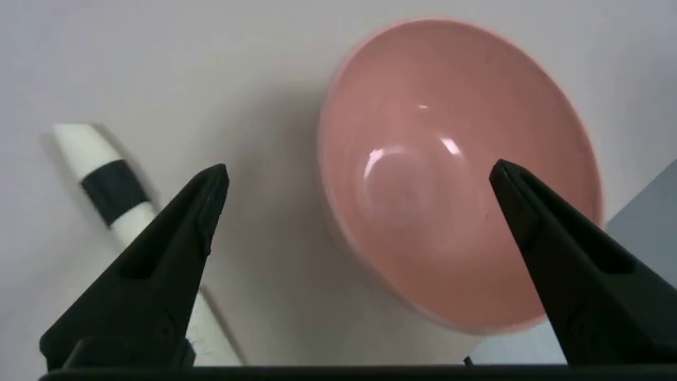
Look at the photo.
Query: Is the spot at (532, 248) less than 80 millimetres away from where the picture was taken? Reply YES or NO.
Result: NO
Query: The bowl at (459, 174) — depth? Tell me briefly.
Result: Somewhere near 231 millimetres.
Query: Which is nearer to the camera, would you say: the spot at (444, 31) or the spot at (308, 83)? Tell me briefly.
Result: I'd say the spot at (444, 31).
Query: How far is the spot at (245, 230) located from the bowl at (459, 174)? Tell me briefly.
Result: Just about 142 millimetres.
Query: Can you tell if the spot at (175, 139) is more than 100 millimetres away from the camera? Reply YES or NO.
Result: YES
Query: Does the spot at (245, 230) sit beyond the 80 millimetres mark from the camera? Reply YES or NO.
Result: YES
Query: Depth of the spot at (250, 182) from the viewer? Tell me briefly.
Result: The depth is 209 millimetres.
